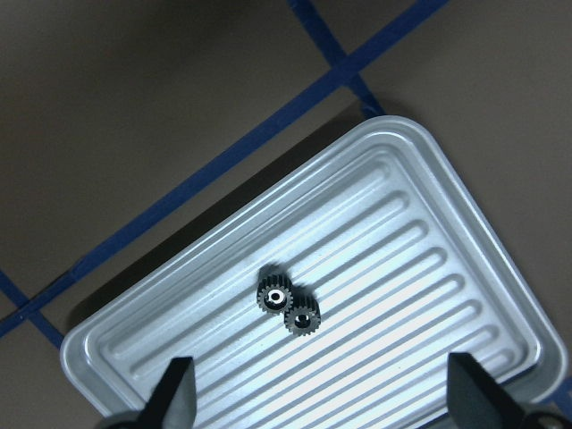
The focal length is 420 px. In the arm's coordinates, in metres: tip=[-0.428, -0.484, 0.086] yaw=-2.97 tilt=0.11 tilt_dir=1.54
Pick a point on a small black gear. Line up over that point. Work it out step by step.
Small black gear: at (274, 298)
Spot straight below the gripper: (311, 279)
Gap right in the image ~ -0.021 m
Gap up in the image ~ -0.010 m
Image right, in the arm's axes = (cos(yaw), sin(yaw)) = (cos(-2.97), sin(-2.97)) = (-0.985, -0.171)
Image up, in the arm's axes = (-sin(yaw), cos(yaw)) = (0.171, -0.985)
Move = gap right * image right + gap up * image up = -0.021 * (-0.985, -0.171) + (-0.010) * (0.171, -0.985) = (0.019, 0.013) m
New position = tip + move = (-0.428, -0.484) + (0.019, 0.013) = (-0.409, -0.471) m
Length of the move = sqrt(0.019**2 + 0.013**2) = 0.023 m
Lined up to begin with (within 0.02 m)? 0.023 >= 0.02, so no
